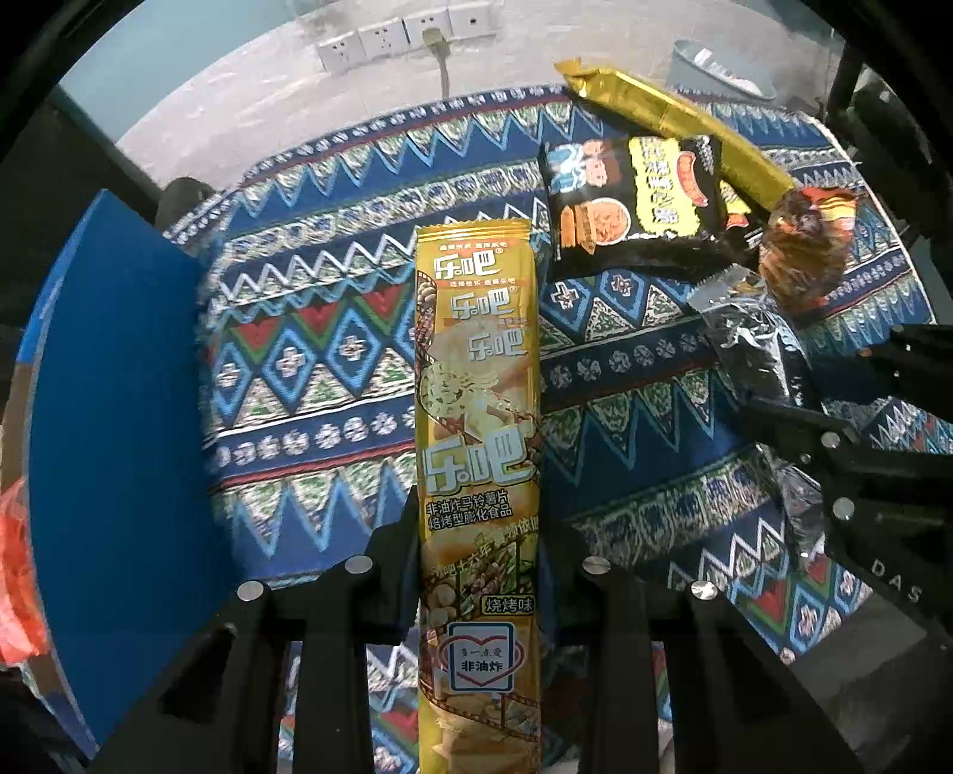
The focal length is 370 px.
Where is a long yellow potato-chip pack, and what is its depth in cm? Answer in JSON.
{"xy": [475, 334], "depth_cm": 10.7}
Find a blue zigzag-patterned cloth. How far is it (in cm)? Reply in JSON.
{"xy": [309, 246], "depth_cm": 18.0}
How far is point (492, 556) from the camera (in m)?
0.089
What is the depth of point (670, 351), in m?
0.159
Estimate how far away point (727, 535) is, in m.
0.126
